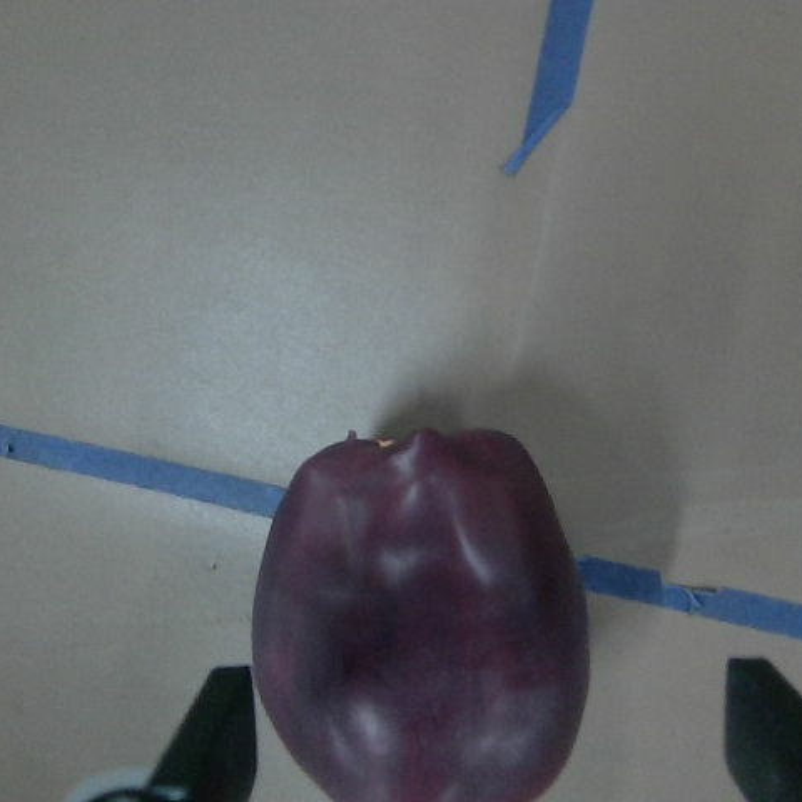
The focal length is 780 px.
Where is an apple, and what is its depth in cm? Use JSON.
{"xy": [420, 629], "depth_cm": 15.6}
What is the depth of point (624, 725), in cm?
21.8
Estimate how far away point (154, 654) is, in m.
0.238
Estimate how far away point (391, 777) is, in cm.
15.5
